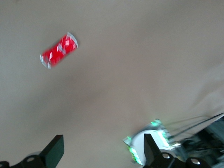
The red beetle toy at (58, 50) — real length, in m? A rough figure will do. 0.13 metres.
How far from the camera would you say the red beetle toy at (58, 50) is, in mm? 401 millimetres.
